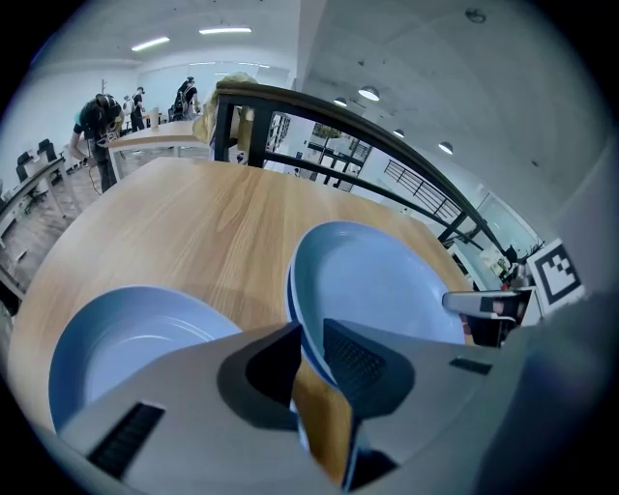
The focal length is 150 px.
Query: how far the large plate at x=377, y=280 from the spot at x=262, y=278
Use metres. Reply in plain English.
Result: Measured in 3D, the distance from the large plate at x=377, y=280 to the spot at x=262, y=278 is 0.155 metres.
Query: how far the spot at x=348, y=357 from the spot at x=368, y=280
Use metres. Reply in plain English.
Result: Measured in 3D, the distance from the spot at x=348, y=357 to the spot at x=368, y=280 is 0.124 metres.
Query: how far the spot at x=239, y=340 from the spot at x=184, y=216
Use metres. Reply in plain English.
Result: Measured in 3D, the distance from the spot at x=239, y=340 to the spot at x=184, y=216 is 0.240 metres.
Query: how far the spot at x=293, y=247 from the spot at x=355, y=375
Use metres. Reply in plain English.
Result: Measured in 3D, the distance from the spot at x=293, y=247 to the spot at x=355, y=375 is 0.188 metres.
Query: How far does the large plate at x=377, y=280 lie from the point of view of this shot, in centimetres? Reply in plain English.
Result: Along the camera's viewing axis, the large plate at x=377, y=280 is 19.0 centimetres out.
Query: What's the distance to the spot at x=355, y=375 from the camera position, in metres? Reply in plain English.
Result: From the lens, the spot at x=355, y=375 is about 0.070 metres away.
